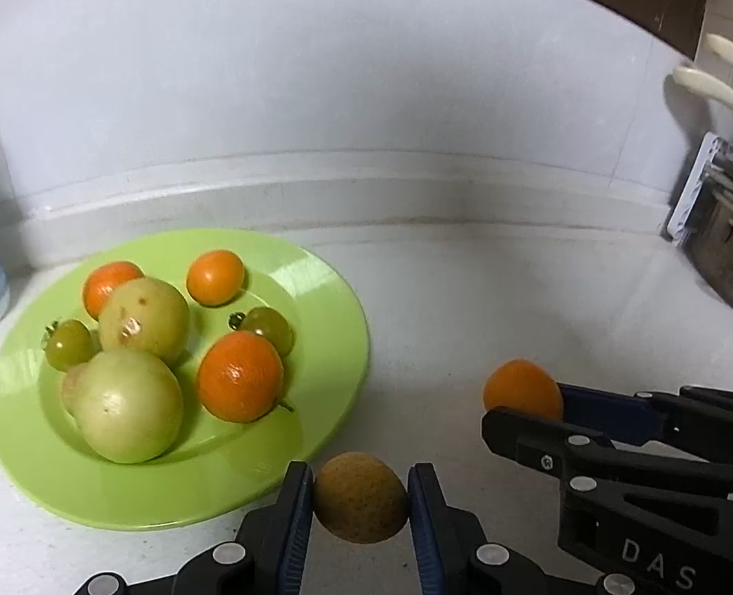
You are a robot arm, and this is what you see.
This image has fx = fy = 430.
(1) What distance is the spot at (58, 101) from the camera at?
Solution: 22.6 cm
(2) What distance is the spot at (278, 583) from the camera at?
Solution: 6.5 cm
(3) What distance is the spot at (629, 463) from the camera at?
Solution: 9.0 cm
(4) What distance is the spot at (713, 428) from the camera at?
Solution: 11.1 cm
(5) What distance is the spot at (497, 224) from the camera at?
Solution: 39.4 cm
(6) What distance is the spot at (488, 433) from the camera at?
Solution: 15.1 cm
